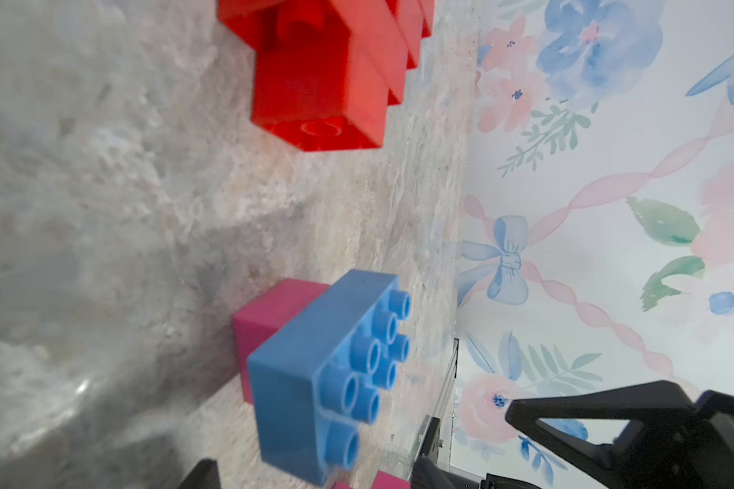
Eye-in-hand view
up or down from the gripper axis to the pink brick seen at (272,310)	up
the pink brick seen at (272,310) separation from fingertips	4.2 centimetres
